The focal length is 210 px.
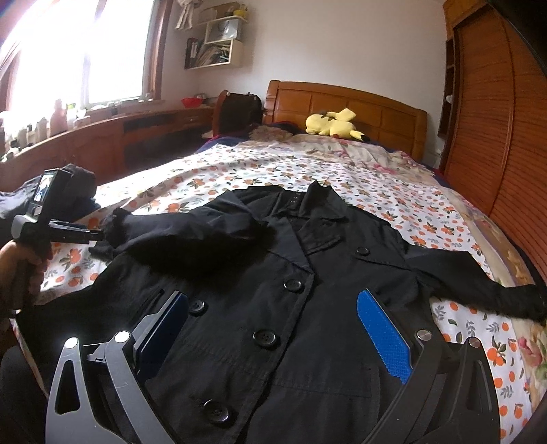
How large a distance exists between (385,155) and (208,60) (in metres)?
1.886

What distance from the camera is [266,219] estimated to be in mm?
425

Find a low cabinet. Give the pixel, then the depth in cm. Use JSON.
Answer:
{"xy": [102, 143], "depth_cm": 82.2}

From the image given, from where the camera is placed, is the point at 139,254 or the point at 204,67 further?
the point at 204,67

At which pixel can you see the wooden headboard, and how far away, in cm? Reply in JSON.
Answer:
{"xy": [358, 106], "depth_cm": 146.7}

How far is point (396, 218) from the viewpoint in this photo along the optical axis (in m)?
0.516

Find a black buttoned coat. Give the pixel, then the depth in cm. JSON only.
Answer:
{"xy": [293, 283], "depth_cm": 27.8}

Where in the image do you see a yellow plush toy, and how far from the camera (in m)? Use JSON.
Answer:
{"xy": [331, 126], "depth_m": 1.455}

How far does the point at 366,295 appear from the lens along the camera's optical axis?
100mm

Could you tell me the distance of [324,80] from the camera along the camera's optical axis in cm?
151.3

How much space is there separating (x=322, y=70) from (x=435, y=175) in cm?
132.3

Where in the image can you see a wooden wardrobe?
(495,120)

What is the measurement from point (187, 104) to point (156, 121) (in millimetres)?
690

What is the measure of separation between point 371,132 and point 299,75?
2.787 feet

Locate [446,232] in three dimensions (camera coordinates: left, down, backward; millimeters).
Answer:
(-499, 1, -457)

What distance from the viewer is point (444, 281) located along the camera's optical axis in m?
0.262

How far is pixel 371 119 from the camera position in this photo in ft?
4.821

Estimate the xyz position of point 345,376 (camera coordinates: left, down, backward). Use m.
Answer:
(-0.066, 0.133, -0.152)

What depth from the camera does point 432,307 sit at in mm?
253

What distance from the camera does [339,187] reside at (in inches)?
26.47

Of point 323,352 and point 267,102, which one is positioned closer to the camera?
point 323,352

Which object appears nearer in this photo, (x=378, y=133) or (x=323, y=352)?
(x=323, y=352)
